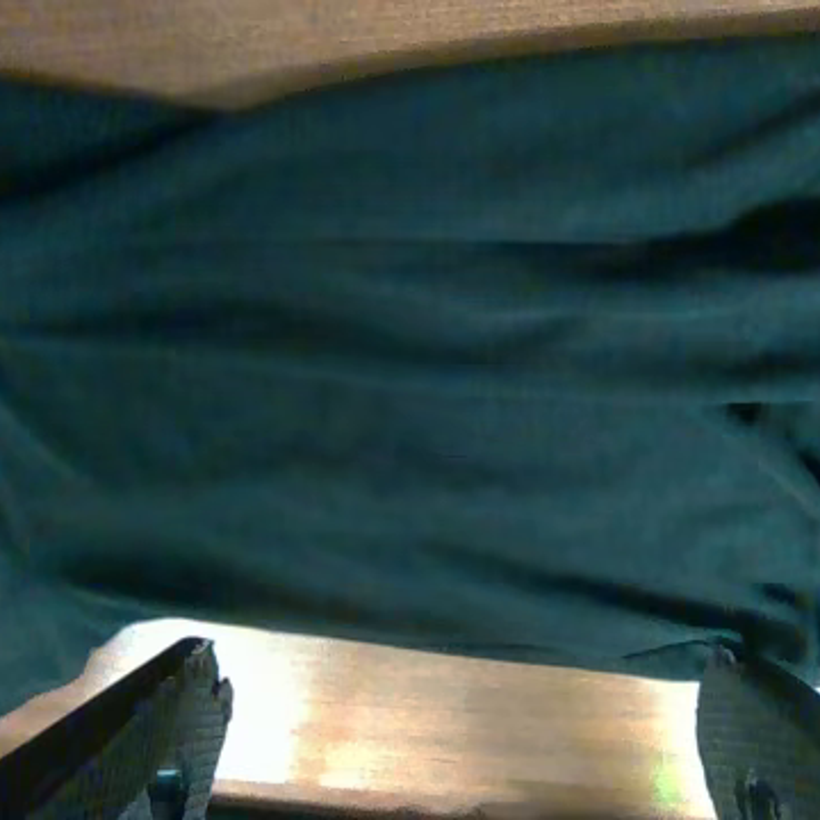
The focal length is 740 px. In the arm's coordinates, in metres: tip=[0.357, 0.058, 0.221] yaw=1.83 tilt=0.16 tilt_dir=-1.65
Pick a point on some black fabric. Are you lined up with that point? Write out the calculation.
Black fabric: pixel (408, 361)
Going straight down, the gripper lands at: (545, 305)
Offset right in the image ≈ -0.058 m
Offset up in the image ≈ -0.030 m
Image right, in the arm's axes = (cos(yaw), sin(yaw)) = (cos(1.83), sin(1.83)) = (-0.256, 0.967)
Image up, in the arm's axes = (-sin(yaw), cos(yaw)) = (-0.967, -0.256)
Move = offset right × image right + offset up × image up = -0.058 × (-0.256, 0.967) + (-0.030) × (-0.967, -0.256) = (0.044, -0.048) m
New position = tip + move = (0.357, 0.058) + (0.044, -0.048) = (0.401, 0.010) m
Length of the move = √(0.044² + (-0.048)²) = 0.065 m
Lined up (within 0.02 m)? 0.065 ≥ 0.02, so no
